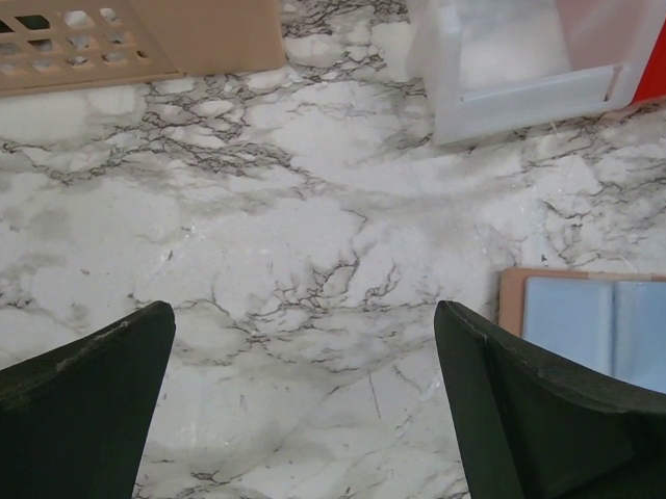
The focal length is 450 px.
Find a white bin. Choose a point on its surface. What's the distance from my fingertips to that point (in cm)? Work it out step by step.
Where the fingertips would meet: pixel (305, 312), depth ≈ 14.9 cm
White bin: pixel (523, 62), depth ≈ 29.7 cm
Forward = object depth - fingertip depth = 29.7 - 14.9 = 14.8 cm
Right of the fingertips ≈ 13.7 cm
Down from the fingertips ≈ -14.6 cm
Straight-line distance = √(forward² + right² + down²) = √(14.8² + 13.7² + (-14.6)²) = 24.9 cm
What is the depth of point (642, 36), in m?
0.24
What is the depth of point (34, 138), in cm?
29.1
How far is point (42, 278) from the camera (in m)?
0.29
